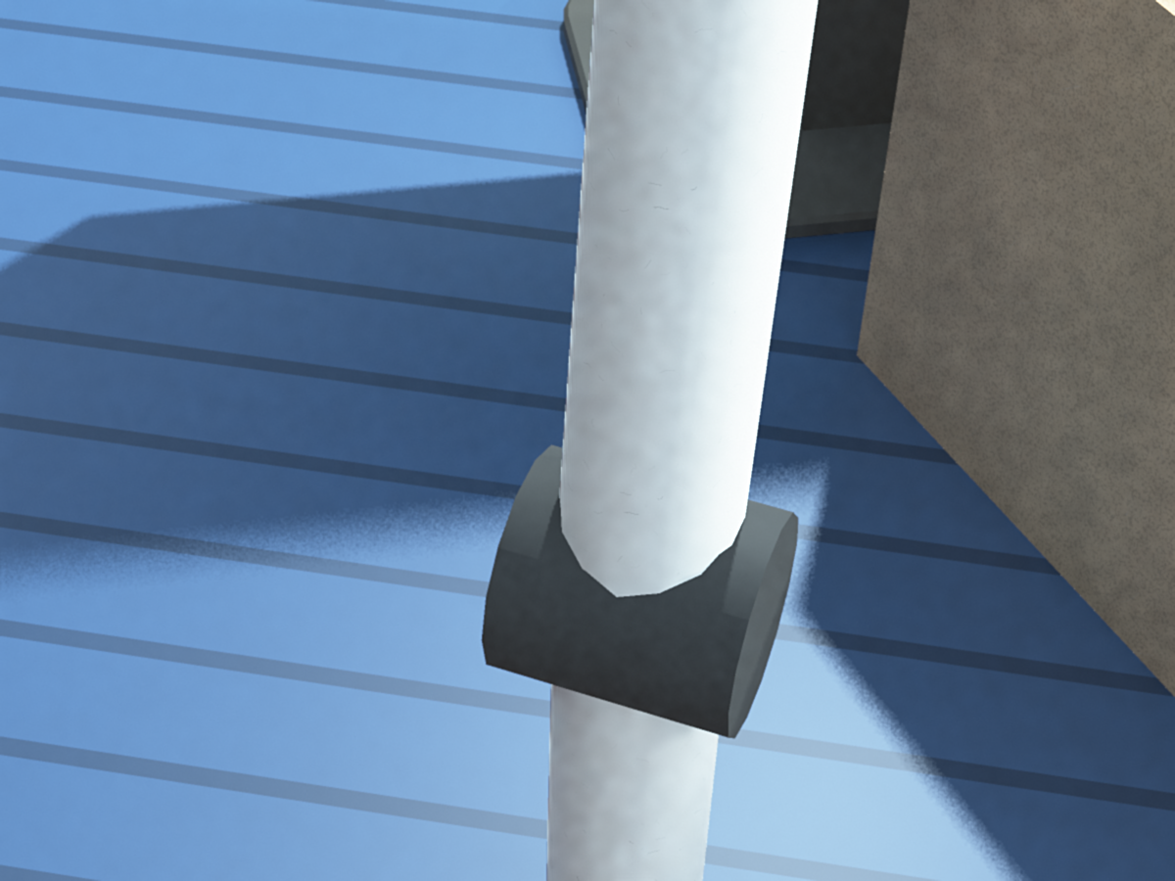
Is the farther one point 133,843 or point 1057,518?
point 1057,518

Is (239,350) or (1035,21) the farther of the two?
(239,350)

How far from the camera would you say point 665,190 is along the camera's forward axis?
0.426 meters

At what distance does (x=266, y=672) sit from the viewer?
74.2cm

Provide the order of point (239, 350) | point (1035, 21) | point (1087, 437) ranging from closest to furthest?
point (1035, 21), point (1087, 437), point (239, 350)

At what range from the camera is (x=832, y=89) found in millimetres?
916

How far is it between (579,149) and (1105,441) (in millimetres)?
289

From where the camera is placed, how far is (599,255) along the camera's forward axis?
445mm

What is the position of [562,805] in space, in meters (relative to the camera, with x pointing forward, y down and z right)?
(0.559, 0.088, -0.006)

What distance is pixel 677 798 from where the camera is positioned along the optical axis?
0.545 meters

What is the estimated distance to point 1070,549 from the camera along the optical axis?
30.26 inches

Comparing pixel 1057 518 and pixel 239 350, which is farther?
pixel 239 350

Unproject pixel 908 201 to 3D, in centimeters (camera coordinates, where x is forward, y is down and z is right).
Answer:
(78.3, -8.1, 10.9)

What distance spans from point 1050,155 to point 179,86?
40.4cm

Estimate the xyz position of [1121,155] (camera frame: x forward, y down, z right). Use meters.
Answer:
(0.671, -0.083, 0.155)

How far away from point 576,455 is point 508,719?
10.45 inches

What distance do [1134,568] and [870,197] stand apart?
22.1 centimetres

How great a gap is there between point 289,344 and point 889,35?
26.3cm

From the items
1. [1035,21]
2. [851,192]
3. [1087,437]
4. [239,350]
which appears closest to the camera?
[1035,21]

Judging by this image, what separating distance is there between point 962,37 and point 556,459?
27.5 cm

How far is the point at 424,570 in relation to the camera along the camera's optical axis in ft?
2.539

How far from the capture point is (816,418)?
2.719 ft

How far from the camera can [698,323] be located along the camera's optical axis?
44.5cm
